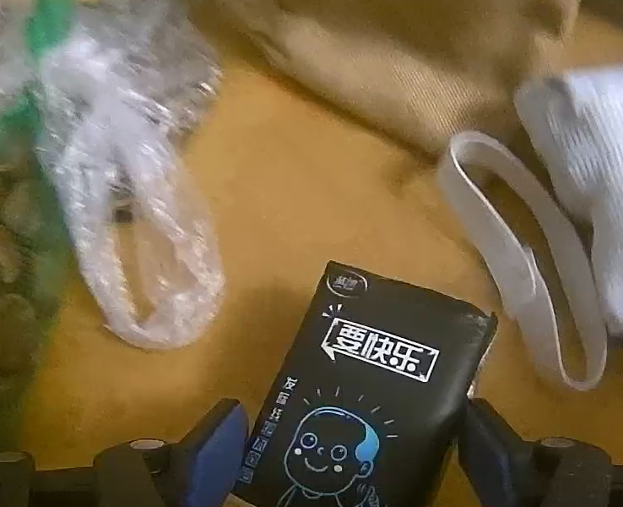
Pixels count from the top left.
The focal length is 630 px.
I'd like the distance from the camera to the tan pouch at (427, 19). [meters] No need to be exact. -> 0.20 m.
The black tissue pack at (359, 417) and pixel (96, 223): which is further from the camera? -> Pixel (96, 223).
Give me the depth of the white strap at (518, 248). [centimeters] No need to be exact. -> 19 cm.
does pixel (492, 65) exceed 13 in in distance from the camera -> No.
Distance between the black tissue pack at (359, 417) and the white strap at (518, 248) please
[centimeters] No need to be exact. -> 8 cm.
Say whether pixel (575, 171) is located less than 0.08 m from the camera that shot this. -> No.
